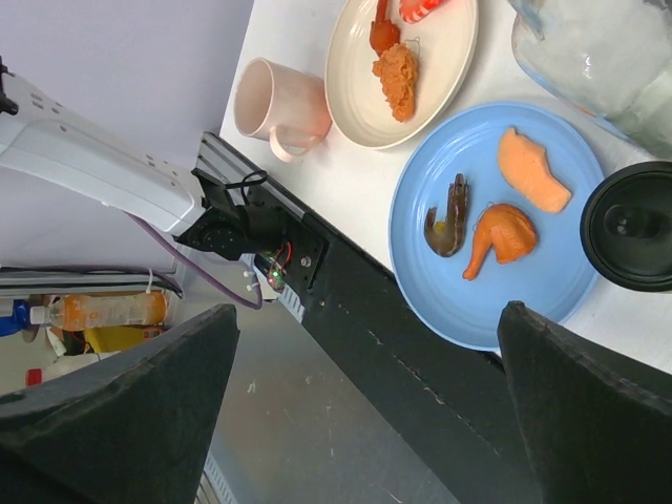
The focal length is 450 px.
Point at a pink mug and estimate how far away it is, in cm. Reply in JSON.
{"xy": [284, 118], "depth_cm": 49.8}
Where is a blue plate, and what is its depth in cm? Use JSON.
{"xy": [546, 280], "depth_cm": 34.7}
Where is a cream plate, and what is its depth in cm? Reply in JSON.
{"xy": [444, 32], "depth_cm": 42.5}
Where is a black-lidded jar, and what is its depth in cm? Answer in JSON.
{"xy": [667, 225], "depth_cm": 20.2}
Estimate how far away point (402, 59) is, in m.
0.423
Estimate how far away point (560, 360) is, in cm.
10.3
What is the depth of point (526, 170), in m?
0.352
